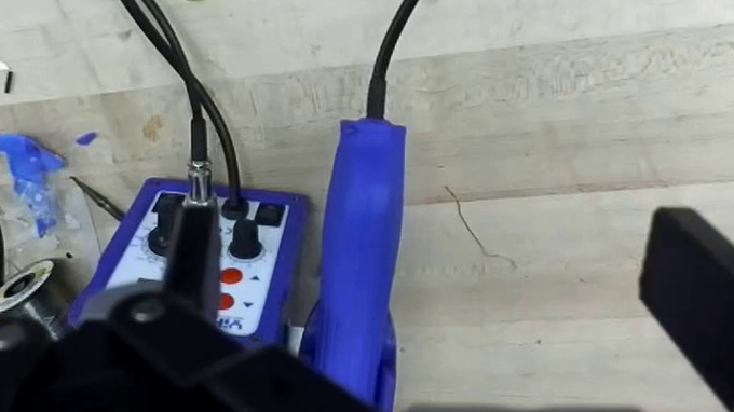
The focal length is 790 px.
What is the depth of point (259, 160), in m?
0.469
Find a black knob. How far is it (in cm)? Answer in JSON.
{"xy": [245, 246], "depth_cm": 41.5}
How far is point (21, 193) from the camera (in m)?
0.492
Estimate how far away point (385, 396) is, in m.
0.383
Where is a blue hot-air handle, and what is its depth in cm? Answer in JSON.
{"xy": [361, 237], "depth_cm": 37.2}
